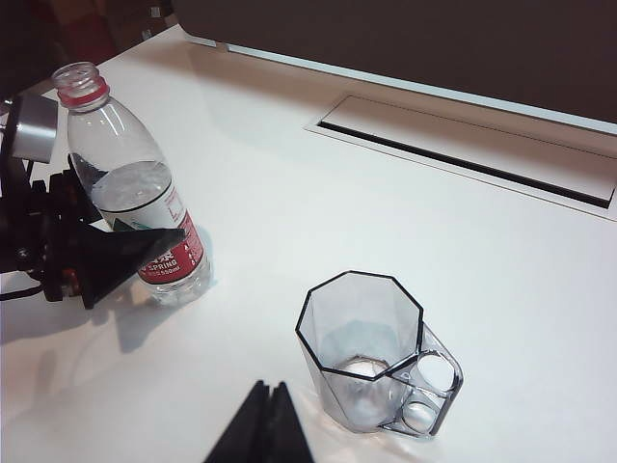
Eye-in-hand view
> Lateral offset, tool tip to the bottle?
(A) left 143 millimeters
(B) right 143 millimeters
A
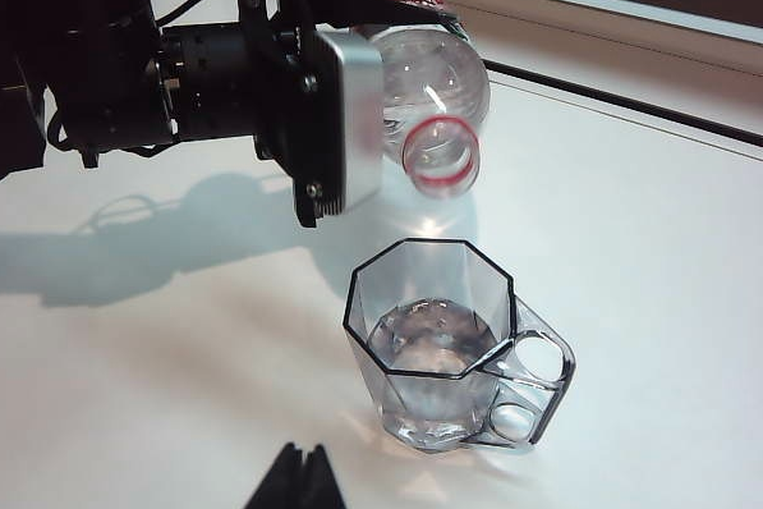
> Lateral offset, tool tip to the mug?
(A) right 54 millimeters
(B) left 54 millimeters
A
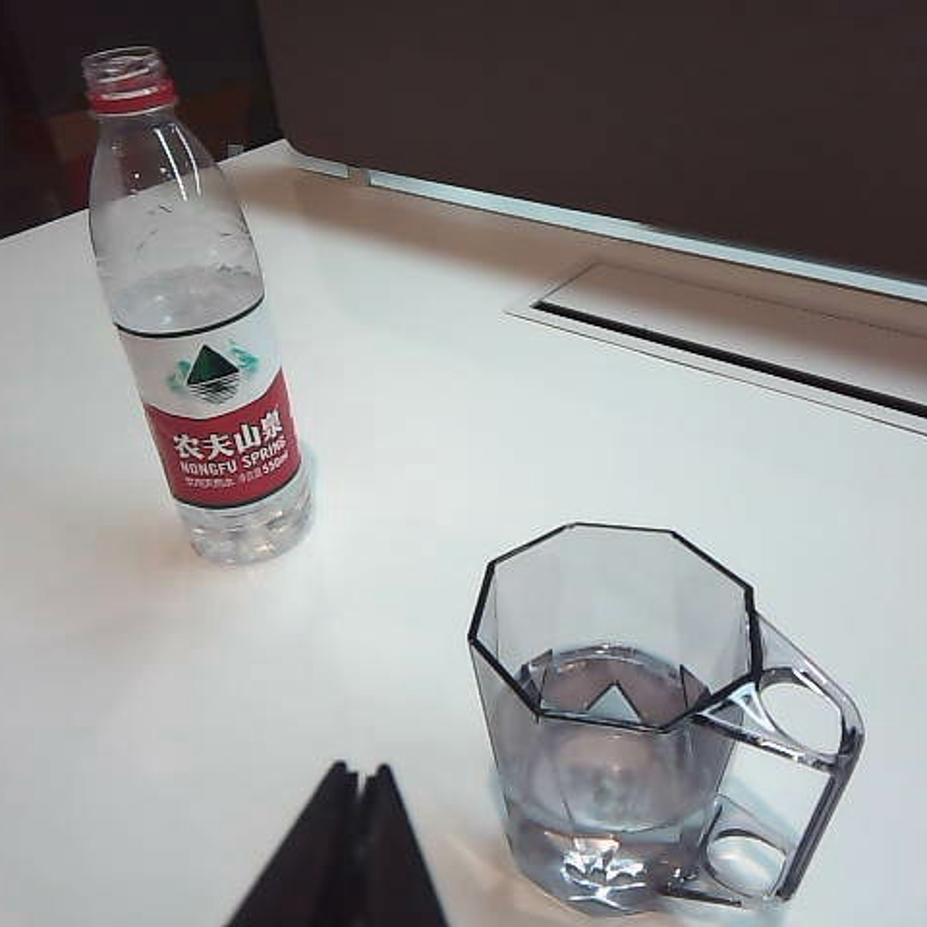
> Lateral offset, tool tip to the bottle?
(A) left 103 millimeters
(B) right 103 millimeters
A
